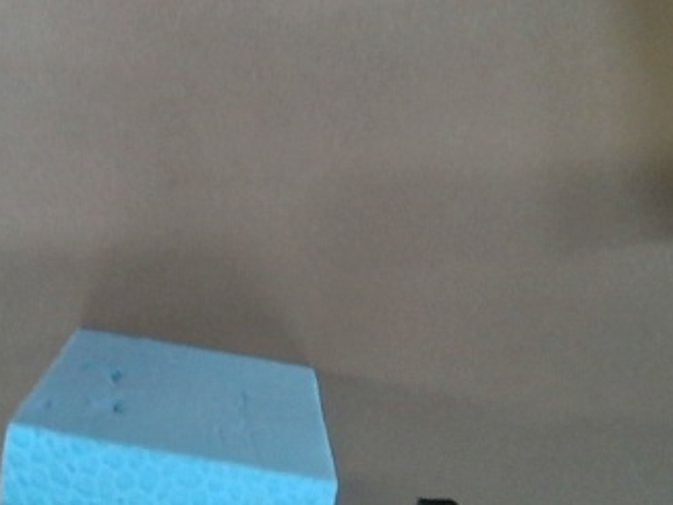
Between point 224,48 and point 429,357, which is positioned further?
point 429,357

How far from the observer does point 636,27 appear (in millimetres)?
189

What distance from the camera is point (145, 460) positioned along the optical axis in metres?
0.131

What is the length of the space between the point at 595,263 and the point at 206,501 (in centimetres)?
11.3

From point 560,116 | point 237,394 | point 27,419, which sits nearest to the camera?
point 27,419

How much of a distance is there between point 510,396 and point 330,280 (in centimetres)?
5.3

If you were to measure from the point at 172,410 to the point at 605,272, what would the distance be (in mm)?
109

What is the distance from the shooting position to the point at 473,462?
0.207 metres

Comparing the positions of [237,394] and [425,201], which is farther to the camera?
[425,201]

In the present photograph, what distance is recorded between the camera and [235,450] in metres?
0.139

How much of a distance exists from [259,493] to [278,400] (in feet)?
0.122

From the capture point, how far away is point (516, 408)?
0.205 m

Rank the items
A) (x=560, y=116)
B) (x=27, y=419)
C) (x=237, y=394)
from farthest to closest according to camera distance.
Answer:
(x=560, y=116)
(x=237, y=394)
(x=27, y=419)

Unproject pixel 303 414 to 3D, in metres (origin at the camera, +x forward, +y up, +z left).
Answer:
(0.165, -0.033, 0.007)

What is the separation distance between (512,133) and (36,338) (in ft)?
0.404

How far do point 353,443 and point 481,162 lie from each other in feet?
0.248

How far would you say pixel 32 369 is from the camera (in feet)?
0.624

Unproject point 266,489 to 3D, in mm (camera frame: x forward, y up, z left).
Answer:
(134, -40, 12)

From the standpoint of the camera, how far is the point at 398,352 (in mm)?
199

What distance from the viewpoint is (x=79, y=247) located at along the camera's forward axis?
185 mm

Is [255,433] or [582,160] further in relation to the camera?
[582,160]

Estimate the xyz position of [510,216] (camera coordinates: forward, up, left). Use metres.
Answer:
(0.195, 0.009, -0.040)

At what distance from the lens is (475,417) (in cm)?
20.5
